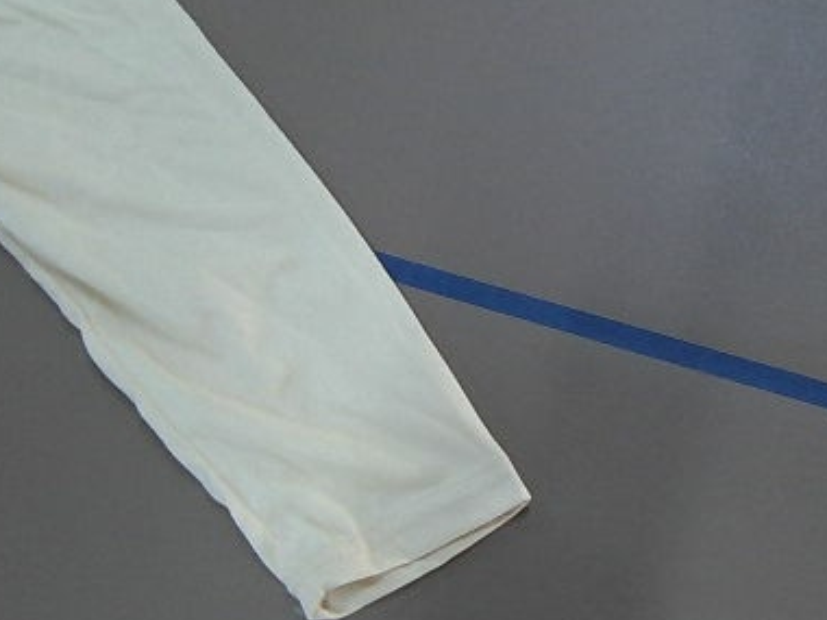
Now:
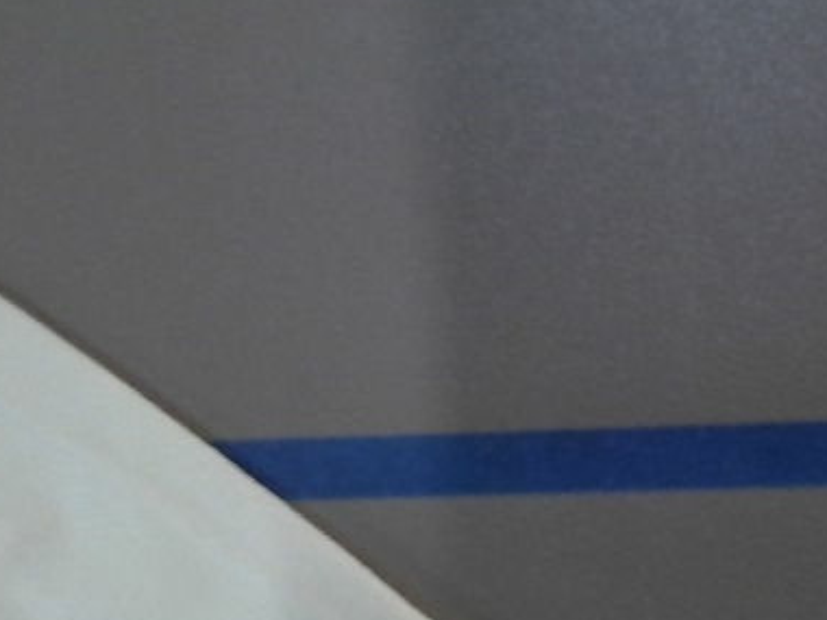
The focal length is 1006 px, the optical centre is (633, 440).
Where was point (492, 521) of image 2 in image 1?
[469, 315]
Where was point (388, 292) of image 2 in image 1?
[460, 219]
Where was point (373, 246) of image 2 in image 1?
[460, 200]
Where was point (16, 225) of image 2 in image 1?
[326, 145]
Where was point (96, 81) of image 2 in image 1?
[377, 103]
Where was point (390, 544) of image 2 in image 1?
[427, 311]
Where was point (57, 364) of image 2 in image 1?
[324, 202]
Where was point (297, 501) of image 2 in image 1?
[397, 284]
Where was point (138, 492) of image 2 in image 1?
[338, 260]
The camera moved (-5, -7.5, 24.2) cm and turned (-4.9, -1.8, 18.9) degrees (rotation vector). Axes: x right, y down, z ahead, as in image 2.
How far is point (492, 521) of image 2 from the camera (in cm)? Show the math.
Same point in image 1: (469, 315)
Lens distortion: small
With the camera's turn undone = (469, 315) rotated by (4.9, 1.8, -18.9) degrees = (453, 284)
Shift in y = 284 - 521 = -237 px
Pixels from centre = 284 - 440 = -156 px
Depth = (focal length · move down - pixels from centre · move ahead) / shift = (1006 · (-7.5) - (-156) · 24.2) / (-237) = (-7545 - (-3775.2)) / (-237) = -3769.8 / (-237) = 15.9 cm
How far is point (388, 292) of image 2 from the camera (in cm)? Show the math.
Same point in image 1: (460, 219)
Lens distortion: small
With the camera's turn undone = (460, 219) rotated by (4.9, 1.8, -18.9) degrees = (412, 195)
Shift in y = 195 - 292 = -97 px
Pixels from centre = 195 - 440 = -245 px
Depth = (focal length · move down - pixels from centre · move ahead) / shift = (1006 · (-7.5) - (-245) · 24.2) / (-97) = (-7545 - (-5929)) / (-97) = -1616 / (-97) = 16.7 cm
